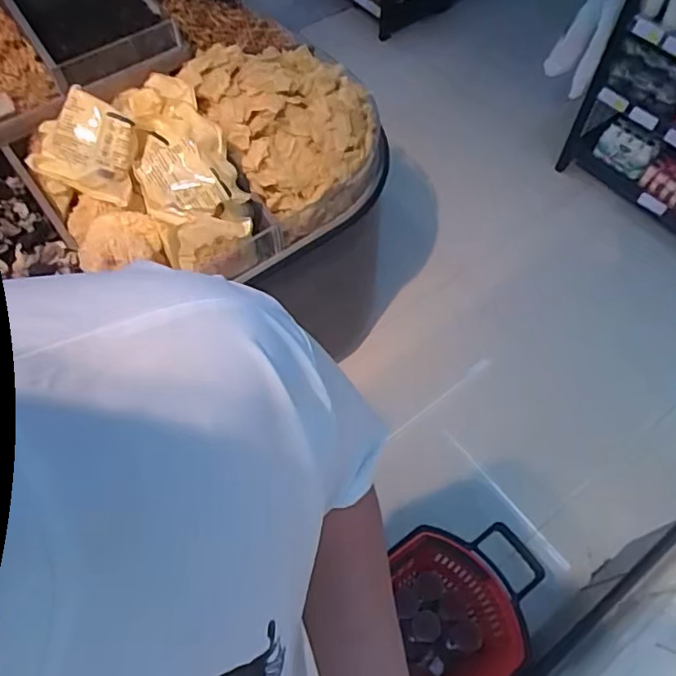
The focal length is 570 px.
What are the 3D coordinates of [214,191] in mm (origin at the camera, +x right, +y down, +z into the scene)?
(-242, -287, 1118)

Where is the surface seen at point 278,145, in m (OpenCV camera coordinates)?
(-0.135, -0.440, 1.307)

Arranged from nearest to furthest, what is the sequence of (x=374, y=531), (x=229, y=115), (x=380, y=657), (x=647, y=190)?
1. (x=380, y=657)
2. (x=374, y=531)
3. (x=229, y=115)
4. (x=647, y=190)

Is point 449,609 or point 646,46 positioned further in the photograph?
point 646,46

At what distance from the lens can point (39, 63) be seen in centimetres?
114.1

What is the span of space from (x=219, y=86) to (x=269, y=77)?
126 mm

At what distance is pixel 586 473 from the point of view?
8.363ft

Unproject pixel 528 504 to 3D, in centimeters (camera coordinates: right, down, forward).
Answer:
(87.2, 76.0, 261.5)

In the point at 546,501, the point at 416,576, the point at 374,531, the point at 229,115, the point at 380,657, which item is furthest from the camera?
the point at 546,501

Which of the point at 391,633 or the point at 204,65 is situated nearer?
the point at 391,633

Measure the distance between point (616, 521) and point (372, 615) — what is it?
2371 mm

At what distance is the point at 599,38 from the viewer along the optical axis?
1.917 meters

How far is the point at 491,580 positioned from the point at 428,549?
148 millimetres

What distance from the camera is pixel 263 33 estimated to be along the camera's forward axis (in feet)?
4.959

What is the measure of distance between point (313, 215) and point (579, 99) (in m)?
1.378

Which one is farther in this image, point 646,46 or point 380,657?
point 646,46

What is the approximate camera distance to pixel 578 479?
2545 mm

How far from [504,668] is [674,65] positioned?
5.750 ft

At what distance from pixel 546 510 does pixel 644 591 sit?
168.8cm

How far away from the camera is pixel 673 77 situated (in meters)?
1.765

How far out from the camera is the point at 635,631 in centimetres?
89.4

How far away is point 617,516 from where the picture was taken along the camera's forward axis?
242.4 cm

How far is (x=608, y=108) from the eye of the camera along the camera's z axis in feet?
6.652
